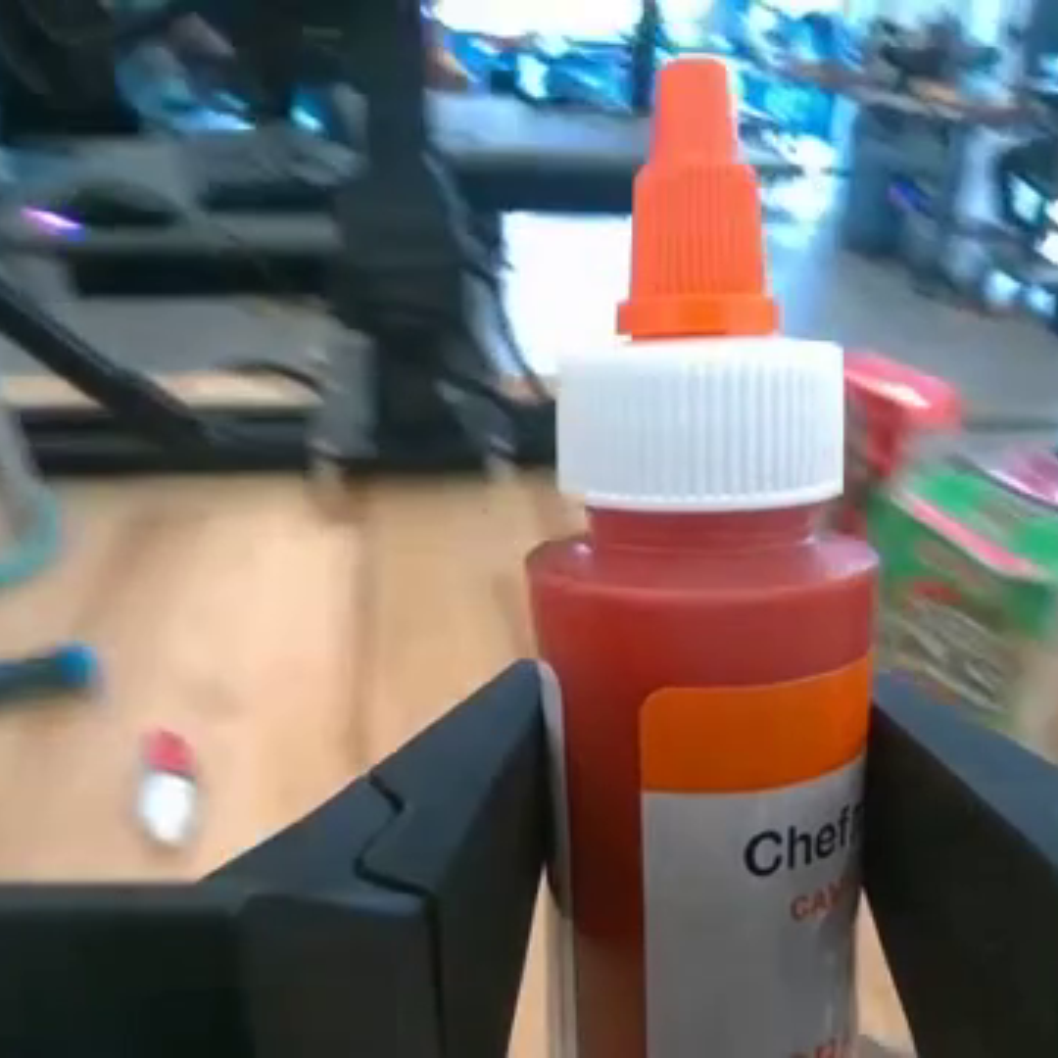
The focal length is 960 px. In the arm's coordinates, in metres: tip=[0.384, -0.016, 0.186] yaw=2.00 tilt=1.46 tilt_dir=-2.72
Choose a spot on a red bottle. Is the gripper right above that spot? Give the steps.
Red bottle: at (703, 636)
Spot straight below the gripper: (716, 699)
Error right in the picture ≈ -0.006 m
Error up in the picture ≈ -0.019 m (measured in the arm's xy plane; from this camera angle, the point appears above the landing spot)
Picture right, in the arm's axes = (cos(yaw), sin(yaw)) = (cos(2.00), sin(2.00)) = (-0.416, 0.909)
Picture up, in the arm's axes = (-sin(yaw), cos(yaw)) = (-0.909, -0.416)
Move = error right * picture right + error up * picture up = -0.006 * (-0.416, 0.909) + (-0.019) * (-0.909, -0.416) = (0.020, 0.002) m
Goal = tip + move = (0.384, -0.016) + (0.020, 0.002) = (0.404, -0.014) m
Distance to move = sqrt(0.020^2 + 0.002^2) = 0.02010 m
Lined up (within 0.02 m)? 0.02010 >= 0.02, so no
